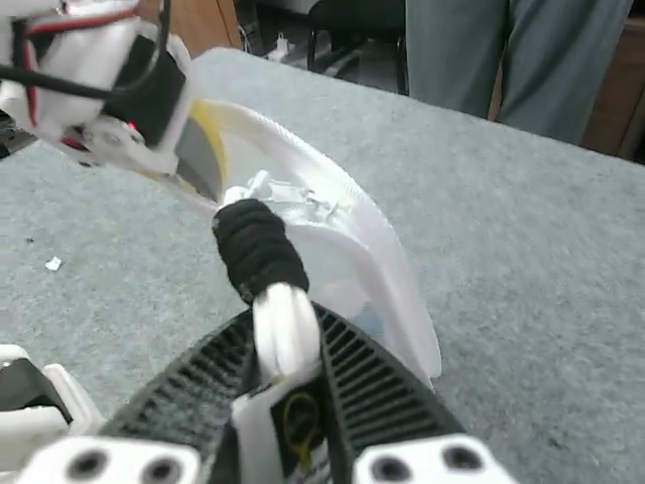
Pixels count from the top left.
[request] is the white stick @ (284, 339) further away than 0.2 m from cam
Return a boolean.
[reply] False
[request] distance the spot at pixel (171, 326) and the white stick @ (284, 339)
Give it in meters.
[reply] ~0.272 m.
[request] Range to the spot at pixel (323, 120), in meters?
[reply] ~0.536 m.
